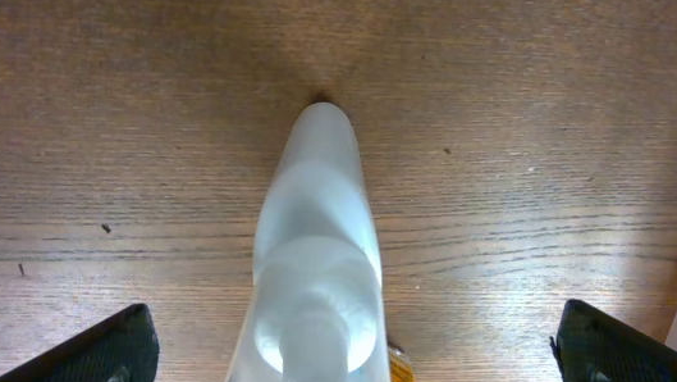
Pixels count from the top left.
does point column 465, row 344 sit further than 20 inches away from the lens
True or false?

false

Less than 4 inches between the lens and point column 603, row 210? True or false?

false

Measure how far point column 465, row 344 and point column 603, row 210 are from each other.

~4.1 inches

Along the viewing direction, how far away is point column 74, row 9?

6.7 inches or so.

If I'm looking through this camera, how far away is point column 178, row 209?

Maybe 8.0 inches.

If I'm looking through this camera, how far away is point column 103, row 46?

Approximately 6.9 inches.

